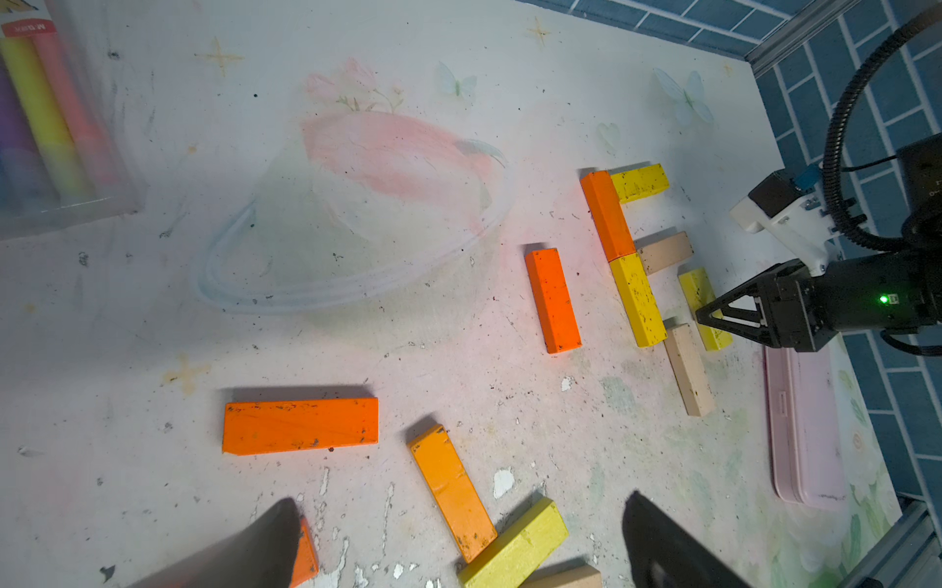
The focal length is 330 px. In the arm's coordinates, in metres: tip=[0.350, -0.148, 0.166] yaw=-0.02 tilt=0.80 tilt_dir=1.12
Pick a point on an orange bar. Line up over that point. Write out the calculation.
Orange bar: pixel (433, 450)
Spot straight below the gripper: (379, 442)
Error right in the image ≈ 0.038 m
Error up in the image ≈ -0.006 m
Image right, in the arm's axes = (cos(yaw), sin(yaw)) = (cos(-0.02), sin(-0.02)) = (1.000, -0.020)
Image up, in the arm's axes = (-sin(yaw), cos(yaw)) = (0.020, 1.000)
Move = error right × image right + error up × image up = 0.038 × (1.000, -0.020) + (-0.006) × (0.020, 1.000) = (0.038, -0.007) m
New position = tip + move = (0.350, -0.148) + (0.038, -0.007) = (0.388, -0.155) m
Length of the move = √(0.038² + (-0.007)²) = 0.039 m
Lined up before the move (within 0.02 m)? 0.039 ≥ 0.02, so no
